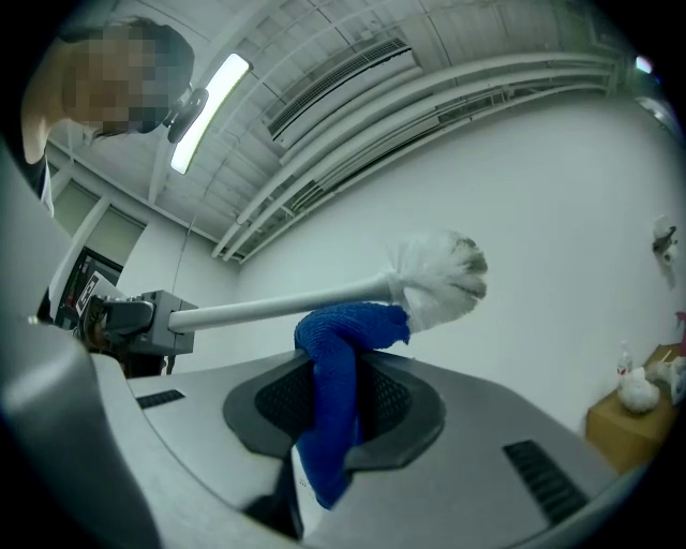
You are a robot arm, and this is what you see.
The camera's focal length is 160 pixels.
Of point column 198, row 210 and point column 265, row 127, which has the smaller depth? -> Point column 265, row 127.
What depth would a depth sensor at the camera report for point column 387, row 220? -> Approx. 1050 mm.
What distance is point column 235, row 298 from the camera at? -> Approx. 2139 mm.
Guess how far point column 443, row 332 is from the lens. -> Approx. 621 mm.
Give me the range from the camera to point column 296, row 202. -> Approx. 1641 mm.
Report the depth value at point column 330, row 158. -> Approx. 1173 mm.
